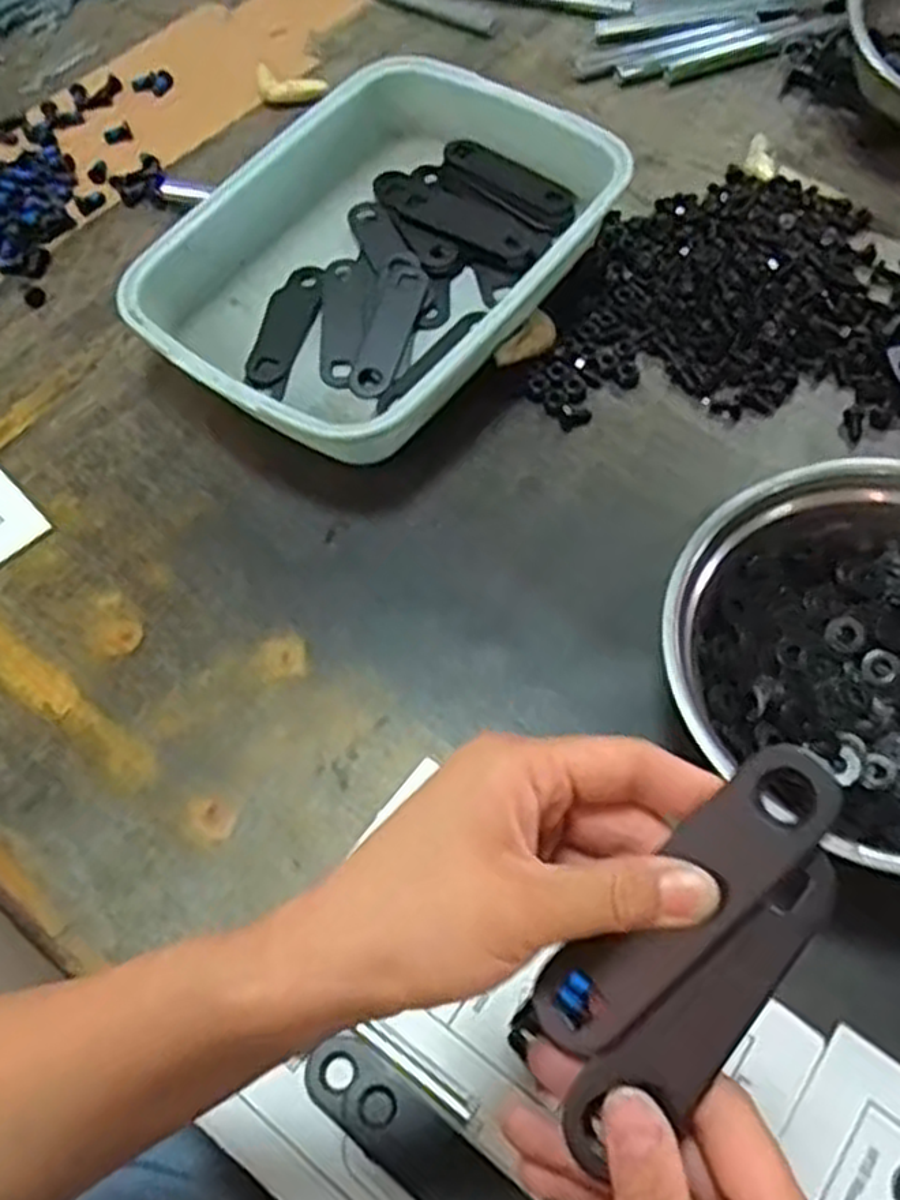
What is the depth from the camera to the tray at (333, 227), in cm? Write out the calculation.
Opposite edges: (228, 402), (534, 97)
Physical span across the view: about 30.0 cm
Apparent span = sqrt((534 - 228)^2 + (402 - 97)^2) = 432 px
Focal length: about 940 px
Distance from the camera = focal length * physical span / apparent span = 940 * 30.0 / 432 = 65.3 cm
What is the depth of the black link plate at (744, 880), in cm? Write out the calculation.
Opposite edges: (821, 762), (547, 1038)
Physical span across the view: about 11.3 cm
Apparent span = sqrt((821 - 547)^2 + (1038 - 762)^2) = 389 px
Distance from the camera = focal length * physical span / apparent span = 940 * 11.3 / 389 = 27.3 cm
